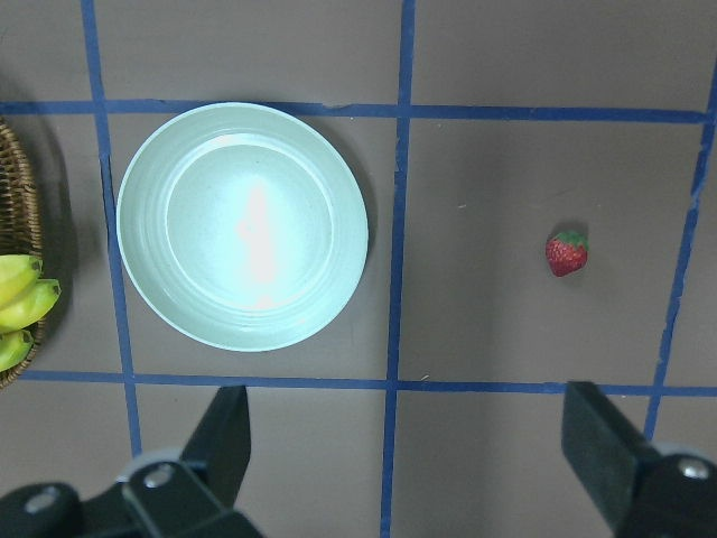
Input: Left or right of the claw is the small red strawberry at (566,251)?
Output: right
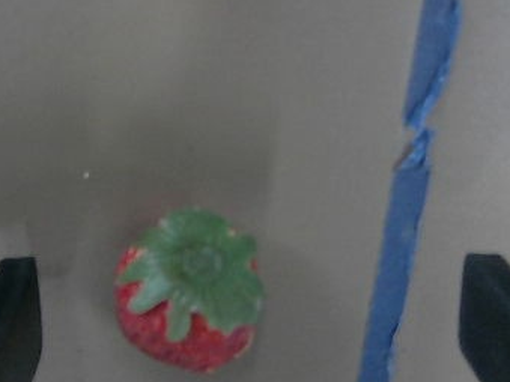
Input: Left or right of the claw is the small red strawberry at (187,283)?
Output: left
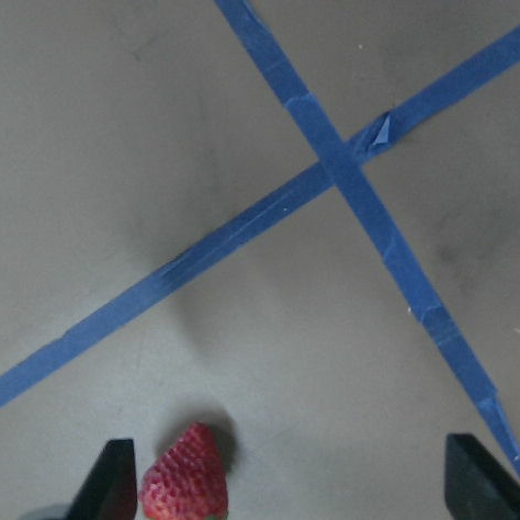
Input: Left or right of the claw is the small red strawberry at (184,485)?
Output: left
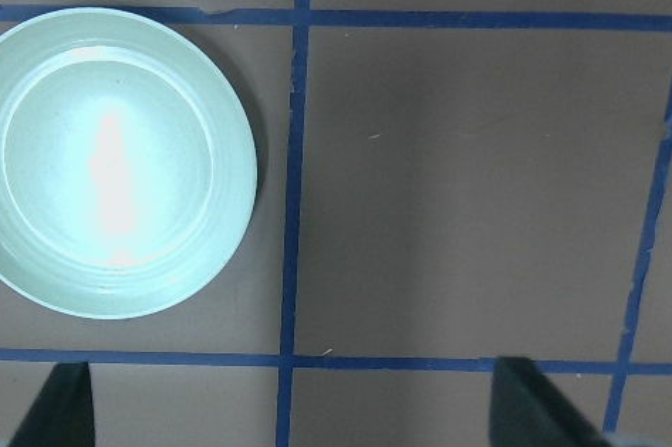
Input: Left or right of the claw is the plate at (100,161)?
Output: left
